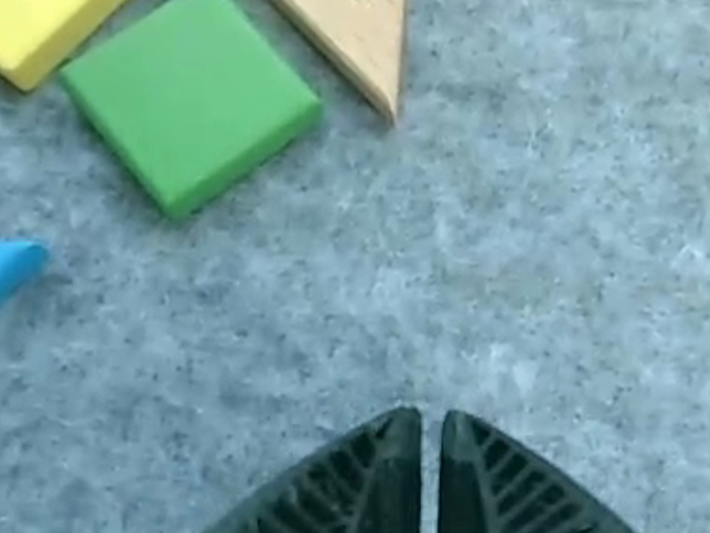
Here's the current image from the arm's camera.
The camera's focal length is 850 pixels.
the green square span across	1.3 inches.
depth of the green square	6.1 inches.
